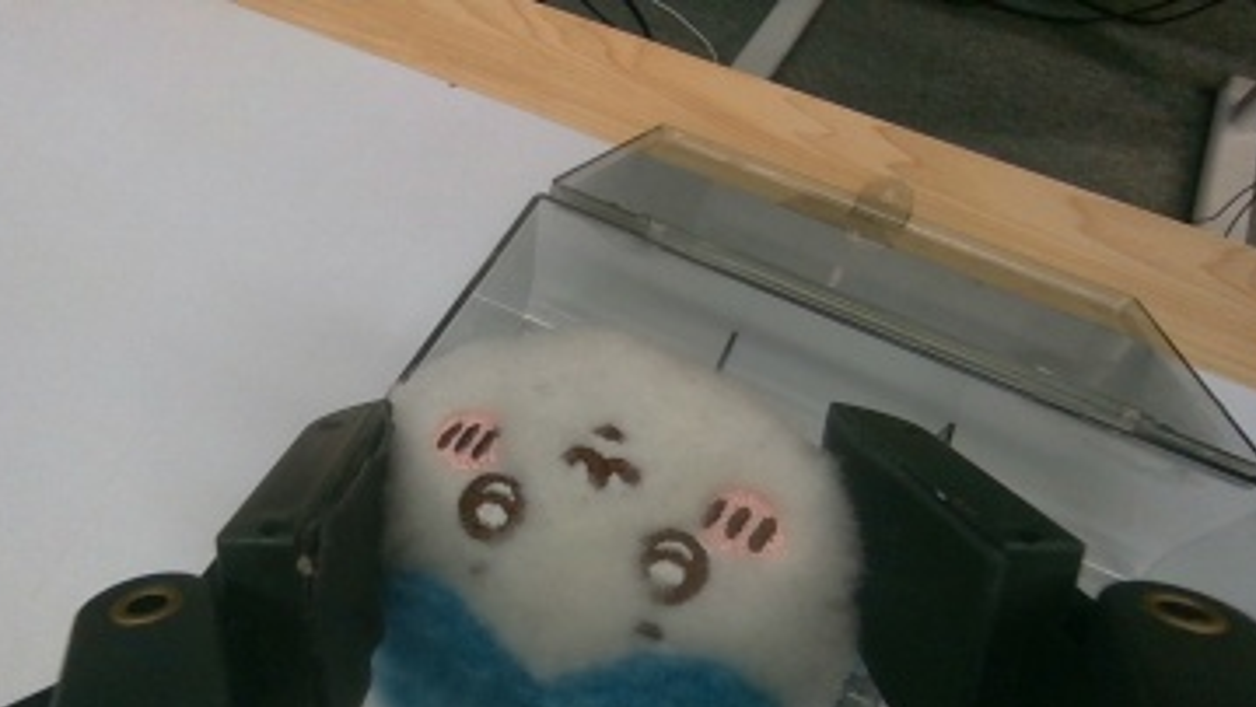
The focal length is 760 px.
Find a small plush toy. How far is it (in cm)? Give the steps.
Position in the image: (621, 540)
Opposite edges: (389, 563), (850, 593)
Apparent size = sqrt((850 - 389)**2 + (593 - 563)**2) = 462 px
Physical size ~ 4.7 cm
Distance = focal length * physical size / apparent size = 760 * 4.7 / 462 = 7.7 cm
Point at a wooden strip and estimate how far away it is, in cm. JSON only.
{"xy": [575, 71], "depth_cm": 33.4}
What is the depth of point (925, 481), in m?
0.075
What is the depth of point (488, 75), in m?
0.330
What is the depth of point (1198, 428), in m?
0.182
